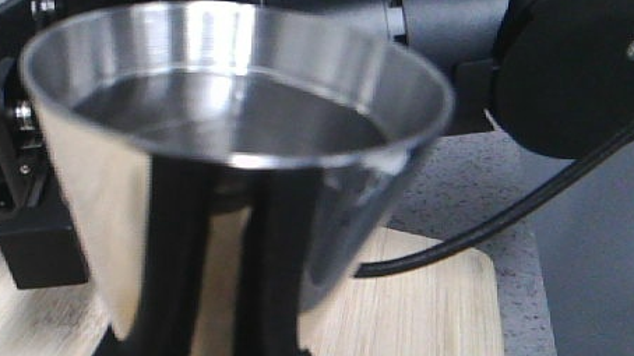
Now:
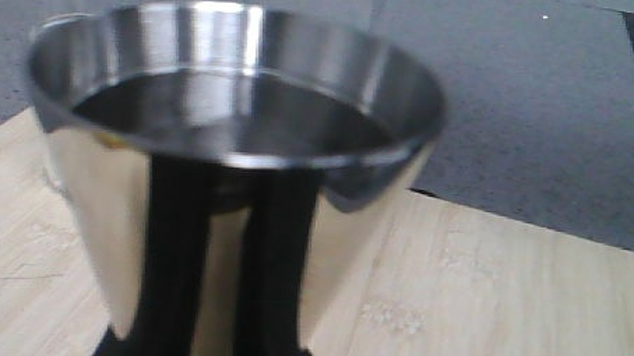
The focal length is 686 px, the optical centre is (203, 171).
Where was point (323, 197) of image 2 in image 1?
moved
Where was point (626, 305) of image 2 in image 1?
[446, 309]
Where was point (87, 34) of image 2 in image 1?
moved
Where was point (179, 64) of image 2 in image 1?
moved
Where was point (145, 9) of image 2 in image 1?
moved
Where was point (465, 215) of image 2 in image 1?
hidden
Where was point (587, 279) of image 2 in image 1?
[409, 284]
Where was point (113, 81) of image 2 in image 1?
moved
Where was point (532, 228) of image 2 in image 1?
hidden
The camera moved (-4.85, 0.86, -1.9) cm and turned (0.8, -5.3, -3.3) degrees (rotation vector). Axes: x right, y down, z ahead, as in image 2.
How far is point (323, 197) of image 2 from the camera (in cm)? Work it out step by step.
In image 1: it moved, so can't triangulate
Depth ≈ 6.2 cm
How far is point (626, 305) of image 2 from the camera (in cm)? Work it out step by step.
In image 1: (446, 309)
Lens distortion: small
With the camera's turn undone = (446, 309) rotated by (-0.8, 5.3, 3.3) degrees = (512, 341)
Shift in x = 512 − 626 = -114 px
Pixels from centre = 512 − 203 = 309 px
Depth = (focal length × move right − pixels from centre × move ahead) ÷ shift = (686 × (-4.85) − 309 × (-1.9)) ÷ (-114) = (-3327.1 − (-587.1)) ÷ (-114) = -2740 ÷ (-114) = 24.0 cm
